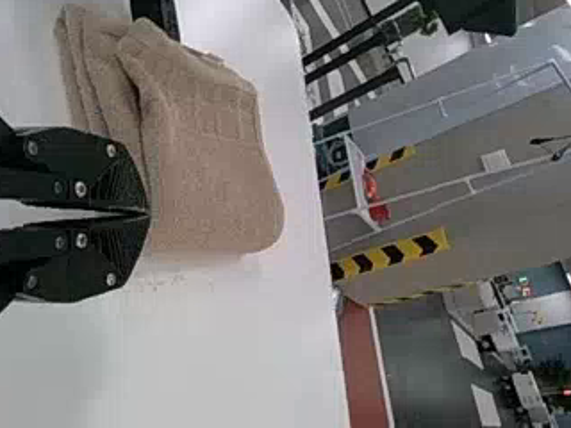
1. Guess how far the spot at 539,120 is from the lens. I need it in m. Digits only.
2.06
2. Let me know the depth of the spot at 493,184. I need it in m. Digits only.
1.94
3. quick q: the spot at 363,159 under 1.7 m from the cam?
no
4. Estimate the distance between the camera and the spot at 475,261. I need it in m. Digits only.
2.33
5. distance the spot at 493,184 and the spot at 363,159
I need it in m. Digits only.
0.76
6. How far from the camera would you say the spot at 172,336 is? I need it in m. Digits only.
0.29
